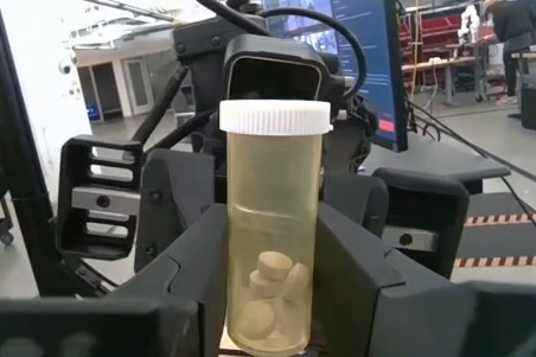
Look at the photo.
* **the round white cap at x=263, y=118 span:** 0.025 metres
